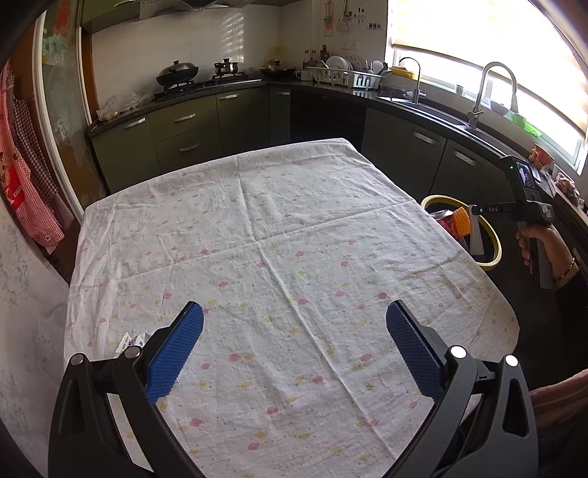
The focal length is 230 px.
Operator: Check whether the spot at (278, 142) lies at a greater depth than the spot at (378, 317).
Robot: Yes.
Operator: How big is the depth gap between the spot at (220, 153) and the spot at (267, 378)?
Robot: Approx. 1313 mm.
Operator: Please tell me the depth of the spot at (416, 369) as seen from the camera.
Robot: Approx. 70 mm.
